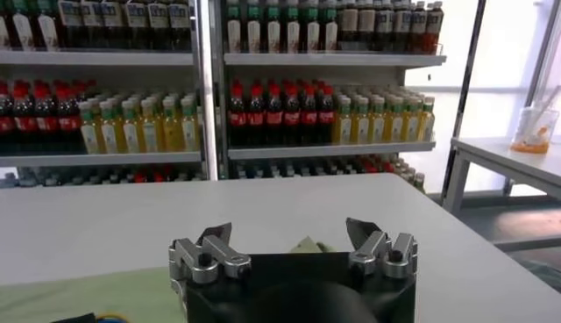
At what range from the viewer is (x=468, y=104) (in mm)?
1869

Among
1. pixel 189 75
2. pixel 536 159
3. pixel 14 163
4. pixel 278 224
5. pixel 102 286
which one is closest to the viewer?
pixel 102 286

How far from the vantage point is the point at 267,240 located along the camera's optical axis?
1.505ft

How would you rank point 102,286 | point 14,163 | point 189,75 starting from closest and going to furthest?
point 102,286 → point 14,163 → point 189,75

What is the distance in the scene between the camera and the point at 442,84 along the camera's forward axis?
168.7 cm

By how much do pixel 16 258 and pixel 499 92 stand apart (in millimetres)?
2421

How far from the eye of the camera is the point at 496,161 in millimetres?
893

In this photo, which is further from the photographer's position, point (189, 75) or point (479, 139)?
point (189, 75)

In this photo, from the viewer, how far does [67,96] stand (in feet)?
3.427

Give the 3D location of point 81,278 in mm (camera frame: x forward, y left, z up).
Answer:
(369, 263, -150)

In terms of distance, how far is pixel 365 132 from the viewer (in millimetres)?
1212

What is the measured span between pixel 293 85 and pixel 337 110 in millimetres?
210

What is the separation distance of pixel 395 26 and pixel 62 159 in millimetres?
1380

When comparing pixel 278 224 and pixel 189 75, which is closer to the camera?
pixel 278 224

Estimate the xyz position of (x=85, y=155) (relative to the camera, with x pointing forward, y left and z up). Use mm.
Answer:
(1071, 746, 26)

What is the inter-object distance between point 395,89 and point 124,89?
1312mm

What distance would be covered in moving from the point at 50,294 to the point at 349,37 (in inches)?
45.55

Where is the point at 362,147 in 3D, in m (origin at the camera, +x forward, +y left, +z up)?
(1.202, -0.330, 0.065)

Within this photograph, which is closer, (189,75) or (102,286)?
(102,286)

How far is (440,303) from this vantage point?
34.2 cm

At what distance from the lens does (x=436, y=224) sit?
20.05 inches

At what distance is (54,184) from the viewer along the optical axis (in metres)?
1.178

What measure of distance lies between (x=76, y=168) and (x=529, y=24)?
8.784ft
